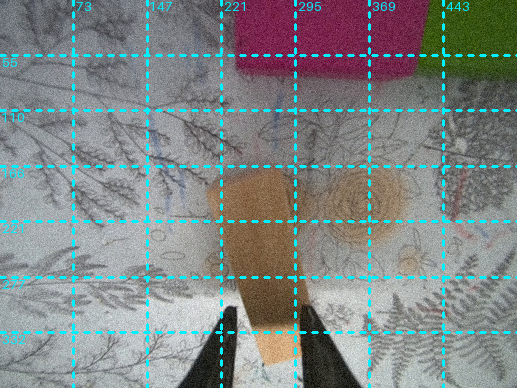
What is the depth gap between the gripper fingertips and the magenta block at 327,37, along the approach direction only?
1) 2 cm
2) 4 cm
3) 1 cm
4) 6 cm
1

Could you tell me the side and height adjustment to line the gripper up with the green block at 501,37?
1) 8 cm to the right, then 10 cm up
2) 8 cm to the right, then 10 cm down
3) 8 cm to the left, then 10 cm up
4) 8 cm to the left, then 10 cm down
1

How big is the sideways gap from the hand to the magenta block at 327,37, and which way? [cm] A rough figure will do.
2 cm to the right

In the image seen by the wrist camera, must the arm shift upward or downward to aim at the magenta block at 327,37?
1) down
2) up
2

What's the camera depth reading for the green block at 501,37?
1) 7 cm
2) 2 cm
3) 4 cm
1

